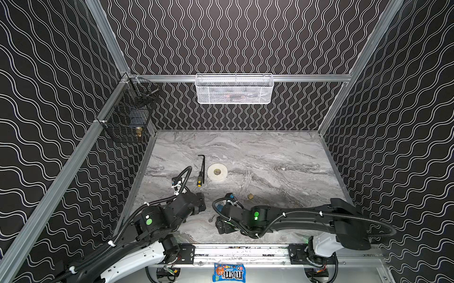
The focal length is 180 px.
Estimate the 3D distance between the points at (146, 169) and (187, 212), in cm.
63.2
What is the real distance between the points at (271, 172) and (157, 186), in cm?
64.7
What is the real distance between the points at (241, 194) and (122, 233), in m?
0.592
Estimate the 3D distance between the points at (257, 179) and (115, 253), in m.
0.712
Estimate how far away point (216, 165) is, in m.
1.049
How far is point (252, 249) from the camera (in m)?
0.779
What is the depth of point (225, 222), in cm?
56.9
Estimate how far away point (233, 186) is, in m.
0.965
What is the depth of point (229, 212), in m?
0.577
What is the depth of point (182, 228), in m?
0.827
